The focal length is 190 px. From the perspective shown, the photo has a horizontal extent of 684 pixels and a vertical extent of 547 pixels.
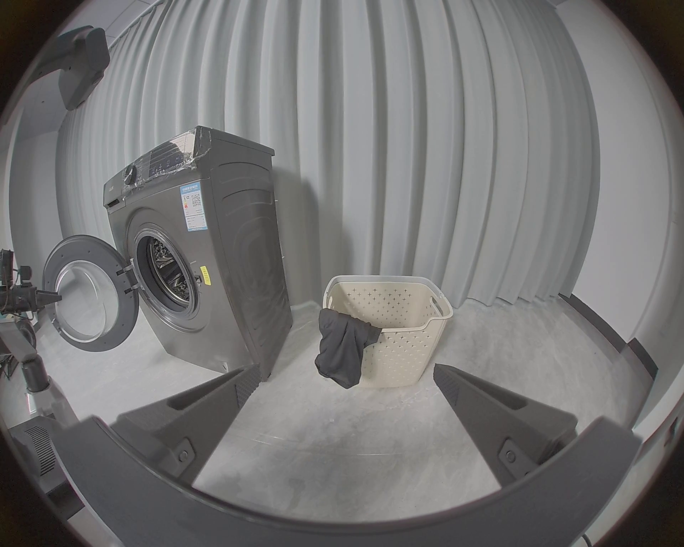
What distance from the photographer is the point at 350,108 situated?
672mm

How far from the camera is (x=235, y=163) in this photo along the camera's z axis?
0.417 m

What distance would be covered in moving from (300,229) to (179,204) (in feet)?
2.055

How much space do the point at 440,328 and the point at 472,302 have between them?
0.856 m

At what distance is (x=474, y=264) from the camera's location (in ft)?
2.992

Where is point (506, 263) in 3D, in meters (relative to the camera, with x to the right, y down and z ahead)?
(0.973, -0.056, 0.876)

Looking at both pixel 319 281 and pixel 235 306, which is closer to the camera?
pixel 235 306

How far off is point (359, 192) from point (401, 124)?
369 millimetres

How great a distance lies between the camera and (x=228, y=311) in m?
0.464

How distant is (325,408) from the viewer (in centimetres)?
55.6

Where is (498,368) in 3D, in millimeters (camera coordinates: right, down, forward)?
(704, 430, 621)

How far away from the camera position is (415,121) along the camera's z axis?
0.624m

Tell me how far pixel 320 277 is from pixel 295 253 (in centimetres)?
18.2

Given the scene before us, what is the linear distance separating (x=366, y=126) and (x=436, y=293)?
74.1 centimetres

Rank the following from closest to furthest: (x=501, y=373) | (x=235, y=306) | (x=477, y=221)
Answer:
1. (x=235, y=306)
2. (x=501, y=373)
3. (x=477, y=221)

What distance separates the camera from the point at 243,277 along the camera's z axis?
1.664 feet

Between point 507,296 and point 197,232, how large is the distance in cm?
165.3

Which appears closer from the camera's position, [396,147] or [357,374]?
[357,374]

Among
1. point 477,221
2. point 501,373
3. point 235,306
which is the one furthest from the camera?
point 477,221

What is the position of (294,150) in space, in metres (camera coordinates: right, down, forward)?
(-0.229, -0.582, 0.763)

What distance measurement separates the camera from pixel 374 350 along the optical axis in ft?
1.734

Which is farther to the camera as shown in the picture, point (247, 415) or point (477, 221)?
point (477, 221)

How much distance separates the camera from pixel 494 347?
733mm
